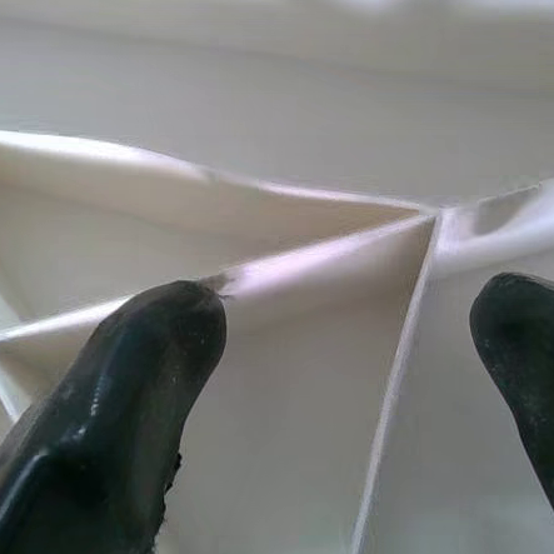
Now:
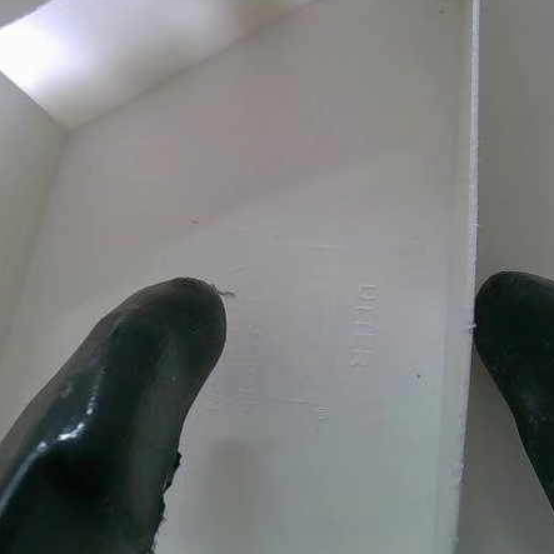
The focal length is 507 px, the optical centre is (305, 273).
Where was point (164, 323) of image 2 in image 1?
on the gripper
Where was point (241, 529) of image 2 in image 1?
out of view
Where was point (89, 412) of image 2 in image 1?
on the gripper
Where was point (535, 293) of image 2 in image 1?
on the gripper
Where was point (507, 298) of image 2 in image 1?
on the gripper
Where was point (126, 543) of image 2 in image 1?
on the gripper
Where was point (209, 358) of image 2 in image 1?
on the gripper
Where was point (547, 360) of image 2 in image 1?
on the gripper
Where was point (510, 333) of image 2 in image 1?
on the gripper
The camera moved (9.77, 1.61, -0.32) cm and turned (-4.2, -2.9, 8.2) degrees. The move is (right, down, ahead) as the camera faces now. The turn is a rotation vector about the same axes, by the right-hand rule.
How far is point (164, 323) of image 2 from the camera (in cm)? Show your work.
Same point in image 1: it moves with the camera, so can't triangulate
Depth ≈ 7.8 cm
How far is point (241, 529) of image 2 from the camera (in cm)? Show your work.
Same point in image 1: out of view, so can't triangulate
Depth ≈ 10.5 cm
